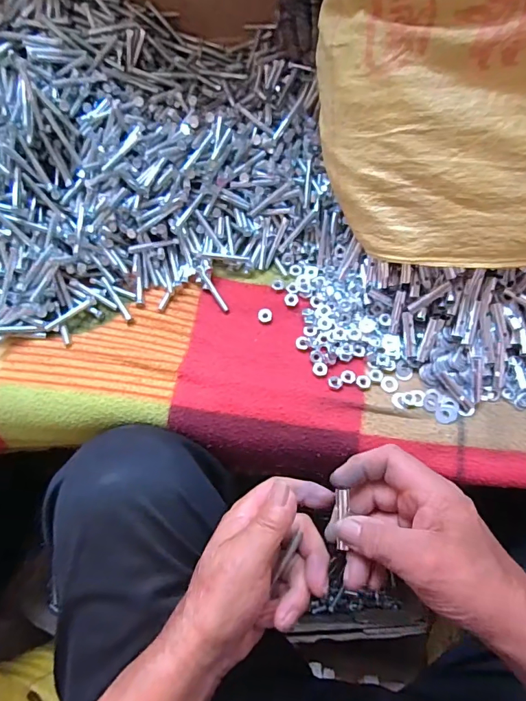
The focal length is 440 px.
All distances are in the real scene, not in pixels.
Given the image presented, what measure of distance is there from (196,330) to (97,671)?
29.5cm

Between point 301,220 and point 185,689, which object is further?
point 301,220

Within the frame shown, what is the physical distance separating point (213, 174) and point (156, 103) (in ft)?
0.369

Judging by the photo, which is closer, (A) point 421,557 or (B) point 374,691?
(A) point 421,557

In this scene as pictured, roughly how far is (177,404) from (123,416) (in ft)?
0.177

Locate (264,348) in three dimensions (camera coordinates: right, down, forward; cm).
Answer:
(0.2, -0.2, 45.1)

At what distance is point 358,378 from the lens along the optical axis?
1.421ft

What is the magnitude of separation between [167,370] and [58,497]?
0.145 metres

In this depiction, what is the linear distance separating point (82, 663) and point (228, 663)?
0.111 m

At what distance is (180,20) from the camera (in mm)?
526

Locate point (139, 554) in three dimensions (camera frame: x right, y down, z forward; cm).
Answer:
(-9.0, 14.9, 31.9)

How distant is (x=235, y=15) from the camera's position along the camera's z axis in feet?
1.699

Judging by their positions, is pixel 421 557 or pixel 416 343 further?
pixel 416 343

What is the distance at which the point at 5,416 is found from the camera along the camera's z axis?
0.432 m

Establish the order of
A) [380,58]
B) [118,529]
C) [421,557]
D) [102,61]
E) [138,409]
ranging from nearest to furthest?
[421,557] → [118,529] → [380,58] → [138,409] → [102,61]

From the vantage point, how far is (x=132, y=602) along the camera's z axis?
315 mm

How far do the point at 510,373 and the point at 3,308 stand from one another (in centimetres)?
51.0

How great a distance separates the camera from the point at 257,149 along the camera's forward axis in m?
0.477

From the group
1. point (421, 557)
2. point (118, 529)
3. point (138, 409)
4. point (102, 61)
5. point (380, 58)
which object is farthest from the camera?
point (102, 61)

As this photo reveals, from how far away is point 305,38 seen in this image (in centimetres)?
44.9

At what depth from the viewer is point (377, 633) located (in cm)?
59.3

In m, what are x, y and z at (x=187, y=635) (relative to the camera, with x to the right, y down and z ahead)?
(-0.049, 0.186, 0.283)

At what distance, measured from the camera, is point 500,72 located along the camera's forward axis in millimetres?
337
